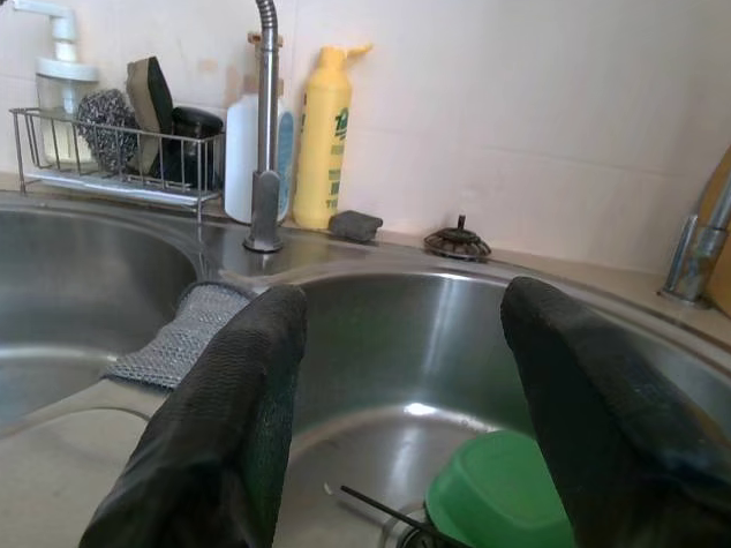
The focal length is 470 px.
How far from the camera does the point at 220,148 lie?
20.07 inches

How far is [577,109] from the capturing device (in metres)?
0.513

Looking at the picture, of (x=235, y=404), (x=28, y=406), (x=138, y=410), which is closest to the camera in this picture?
(x=235, y=404)

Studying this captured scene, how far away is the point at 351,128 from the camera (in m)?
0.529

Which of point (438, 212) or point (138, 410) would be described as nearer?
point (138, 410)

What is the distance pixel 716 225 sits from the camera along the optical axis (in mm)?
462

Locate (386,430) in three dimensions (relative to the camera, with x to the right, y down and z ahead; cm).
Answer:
(2.2, 16.7, 49.7)

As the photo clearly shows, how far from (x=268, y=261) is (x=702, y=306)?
44.2 centimetres

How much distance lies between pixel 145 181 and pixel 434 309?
33.5 cm

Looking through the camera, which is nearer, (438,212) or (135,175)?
(135,175)

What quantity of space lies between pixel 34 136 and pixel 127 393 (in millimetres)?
417

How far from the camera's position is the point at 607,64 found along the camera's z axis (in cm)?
49.6

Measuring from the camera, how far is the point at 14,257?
47.9cm

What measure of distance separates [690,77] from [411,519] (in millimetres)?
535

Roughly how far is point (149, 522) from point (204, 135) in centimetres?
50.5

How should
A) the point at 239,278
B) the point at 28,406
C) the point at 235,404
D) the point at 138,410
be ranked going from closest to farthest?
the point at 235,404 → the point at 138,410 → the point at 239,278 → the point at 28,406

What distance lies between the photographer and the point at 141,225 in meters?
0.480

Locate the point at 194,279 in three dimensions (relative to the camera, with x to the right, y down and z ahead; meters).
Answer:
(-0.147, 0.005, 0.397)

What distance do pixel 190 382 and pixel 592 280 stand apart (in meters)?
0.528

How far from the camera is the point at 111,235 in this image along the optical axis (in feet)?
1.582

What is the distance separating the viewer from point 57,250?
0.486 meters

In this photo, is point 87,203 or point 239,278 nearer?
point 239,278

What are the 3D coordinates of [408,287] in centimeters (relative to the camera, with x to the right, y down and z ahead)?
(4.4, 1.4, 48.0)
